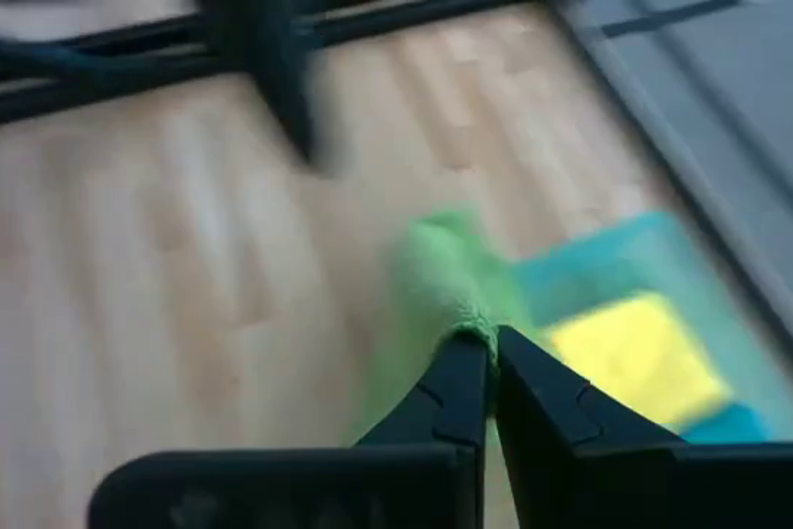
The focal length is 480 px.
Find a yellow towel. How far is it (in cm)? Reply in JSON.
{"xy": [626, 344], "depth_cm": 39.1}
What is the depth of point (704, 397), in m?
0.37
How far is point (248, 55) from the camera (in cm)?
10.3
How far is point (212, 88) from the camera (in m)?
0.50
